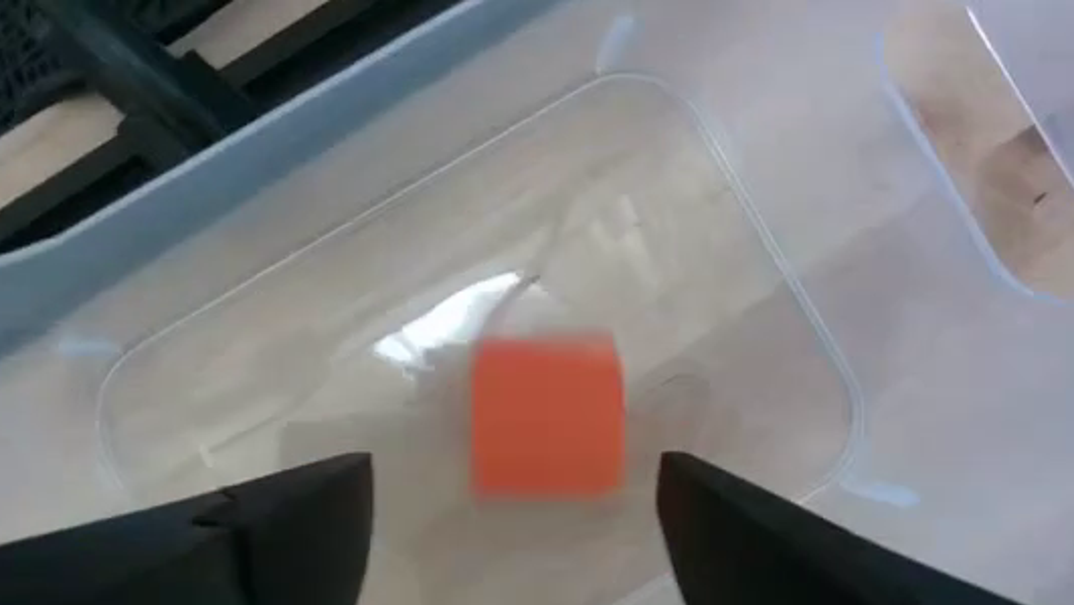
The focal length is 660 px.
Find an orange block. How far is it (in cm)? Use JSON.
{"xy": [547, 413], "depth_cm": 15.1}
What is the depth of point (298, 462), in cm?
16.7
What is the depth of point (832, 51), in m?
0.17
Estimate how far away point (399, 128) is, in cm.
16.8
